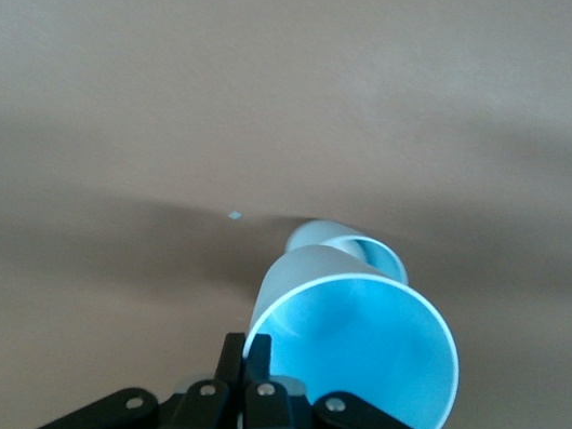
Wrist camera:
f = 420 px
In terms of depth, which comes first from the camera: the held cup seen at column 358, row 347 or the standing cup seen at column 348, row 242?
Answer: Closer: the held cup
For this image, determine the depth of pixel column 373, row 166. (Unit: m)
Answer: 0.333 m or so.
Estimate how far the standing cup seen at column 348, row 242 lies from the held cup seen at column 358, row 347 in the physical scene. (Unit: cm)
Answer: Around 12.8 cm, point to point.
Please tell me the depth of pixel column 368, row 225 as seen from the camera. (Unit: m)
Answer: 0.344 m or so.
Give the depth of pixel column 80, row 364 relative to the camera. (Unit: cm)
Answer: About 33.9 cm.
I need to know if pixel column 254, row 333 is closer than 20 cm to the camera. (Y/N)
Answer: Y
